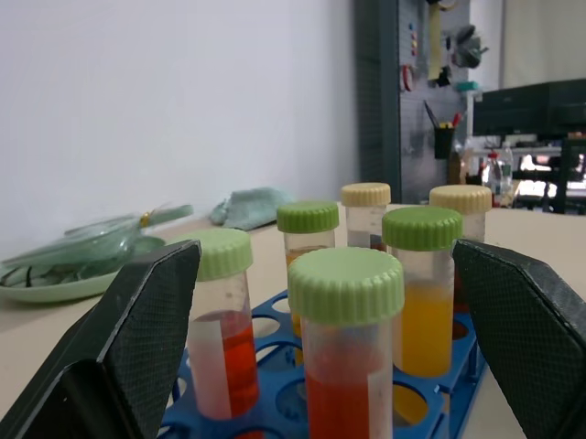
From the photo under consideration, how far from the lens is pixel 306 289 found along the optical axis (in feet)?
0.334

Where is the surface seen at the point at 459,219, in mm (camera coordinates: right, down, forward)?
(69, -2, 147)

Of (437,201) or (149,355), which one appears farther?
(437,201)

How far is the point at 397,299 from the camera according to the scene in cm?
10.2

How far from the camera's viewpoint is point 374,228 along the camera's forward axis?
0.811 ft

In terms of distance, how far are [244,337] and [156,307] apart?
0.247 ft

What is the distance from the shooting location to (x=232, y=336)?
0.137 m

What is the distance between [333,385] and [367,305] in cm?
2.9

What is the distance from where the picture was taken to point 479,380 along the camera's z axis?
8.41 inches

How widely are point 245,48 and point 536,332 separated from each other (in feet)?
2.875

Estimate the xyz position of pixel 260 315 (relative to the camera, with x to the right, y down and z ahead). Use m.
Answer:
(-0.020, 0.059, 0.228)

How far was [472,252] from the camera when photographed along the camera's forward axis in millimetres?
90

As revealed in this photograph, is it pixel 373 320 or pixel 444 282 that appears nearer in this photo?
pixel 373 320

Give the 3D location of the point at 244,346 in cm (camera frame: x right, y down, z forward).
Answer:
(-1.8, 4.9, 14.2)

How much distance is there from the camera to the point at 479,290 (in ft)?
0.282

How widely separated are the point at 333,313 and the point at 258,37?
88.5 cm

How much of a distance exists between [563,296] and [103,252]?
0.447 meters

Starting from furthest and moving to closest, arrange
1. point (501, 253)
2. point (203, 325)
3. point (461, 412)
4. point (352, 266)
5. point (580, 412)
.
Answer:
point (461, 412) → point (203, 325) → point (352, 266) → point (501, 253) → point (580, 412)

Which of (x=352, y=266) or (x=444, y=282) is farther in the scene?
(x=444, y=282)

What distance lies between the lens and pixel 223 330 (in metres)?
0.135

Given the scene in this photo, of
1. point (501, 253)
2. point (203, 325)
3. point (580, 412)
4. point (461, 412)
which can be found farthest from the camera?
point (461, 412)

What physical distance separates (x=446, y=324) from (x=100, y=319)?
5.73 inches

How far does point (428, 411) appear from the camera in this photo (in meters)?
0.143
